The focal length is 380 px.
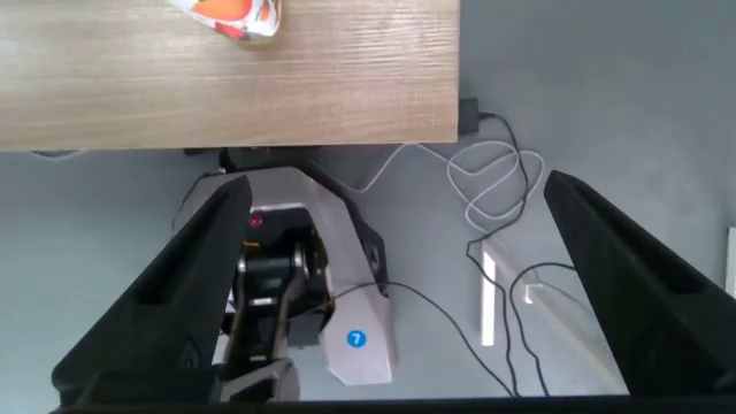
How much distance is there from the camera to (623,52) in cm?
104.6

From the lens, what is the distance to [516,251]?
115.6 centimetres

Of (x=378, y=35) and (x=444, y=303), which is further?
(x=444, y=303)

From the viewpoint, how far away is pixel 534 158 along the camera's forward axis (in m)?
1.111

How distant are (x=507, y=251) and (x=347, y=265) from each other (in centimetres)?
50.9

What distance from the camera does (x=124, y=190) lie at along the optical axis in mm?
1138

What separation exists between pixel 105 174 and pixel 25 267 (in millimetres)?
427

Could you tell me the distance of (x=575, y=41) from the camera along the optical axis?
1.054 meters

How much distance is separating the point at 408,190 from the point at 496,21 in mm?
538

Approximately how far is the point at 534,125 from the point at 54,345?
1677 millimetres

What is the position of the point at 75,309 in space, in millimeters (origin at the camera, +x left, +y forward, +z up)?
(947, 1210, -340)

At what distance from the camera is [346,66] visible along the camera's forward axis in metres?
0.349

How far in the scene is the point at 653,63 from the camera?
3.429 feet

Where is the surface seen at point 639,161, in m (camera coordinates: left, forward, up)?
(-0.801, 1.097, 0.129)

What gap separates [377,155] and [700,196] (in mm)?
960

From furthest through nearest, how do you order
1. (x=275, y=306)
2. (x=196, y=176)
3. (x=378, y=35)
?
(x=196, y=176), (x=275, y=306), (x=378, y=35)

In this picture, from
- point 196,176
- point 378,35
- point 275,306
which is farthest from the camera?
point 196,176

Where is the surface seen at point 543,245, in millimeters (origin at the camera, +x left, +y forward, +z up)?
(-539, 1149, -123)

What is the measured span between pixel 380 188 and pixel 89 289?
0.987 meters

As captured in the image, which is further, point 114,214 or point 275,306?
point 114,214

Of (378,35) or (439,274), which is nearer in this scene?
(378,35)

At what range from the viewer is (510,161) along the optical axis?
3.638 ft

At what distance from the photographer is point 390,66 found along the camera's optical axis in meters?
0.348
